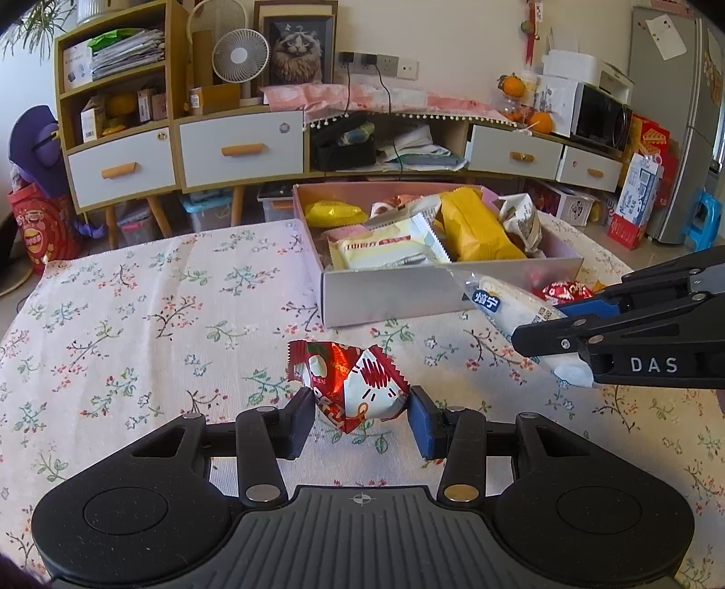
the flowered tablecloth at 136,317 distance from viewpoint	24.4 cm
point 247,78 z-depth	81.2 cm
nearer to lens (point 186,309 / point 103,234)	point 186,309
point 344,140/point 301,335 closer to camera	point 301,335
